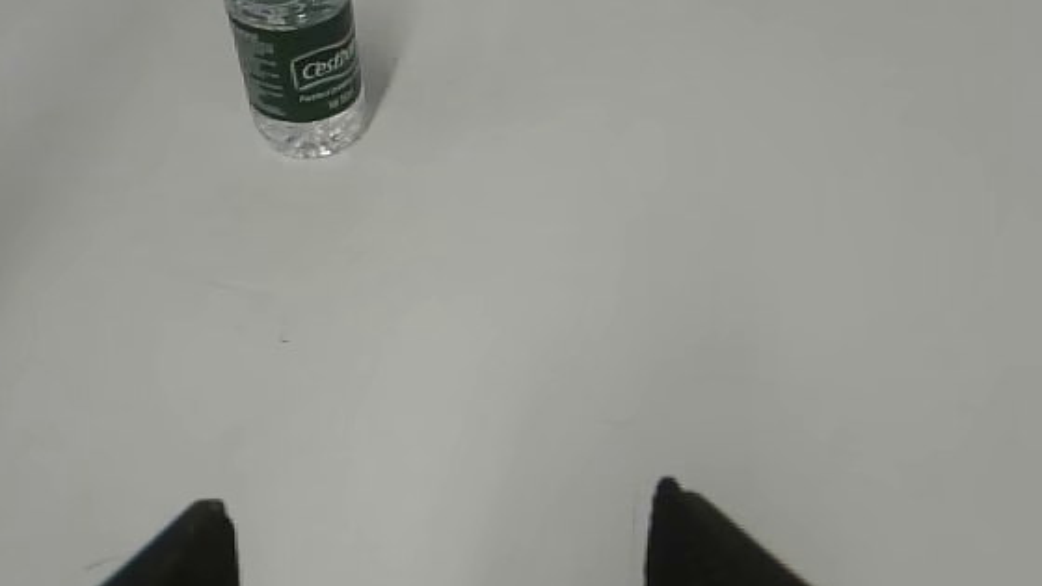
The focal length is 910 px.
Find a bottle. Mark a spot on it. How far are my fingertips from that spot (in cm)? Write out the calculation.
Where the fingertips would meet: pixel (442, 544), depth ~ 12.1 cm
Bottle: pixel (296, 45), depth ~ 42.8 cm
Forward = object depth - fingertip depth = 42.8 - 12.1 = 30.7 cm
Right of the fingertips ~ -7.1 cm
Down from the fingertips ~ -16.9 cm
Distance = sqrt(forward**2 + right**2 + down**2) = sqrt(30.7**2 + (-7.1)**2 + (-16.9)**2) = 35.8 cm
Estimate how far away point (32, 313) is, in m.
0.420
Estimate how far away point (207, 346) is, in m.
0.408
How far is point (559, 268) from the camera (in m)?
0.432
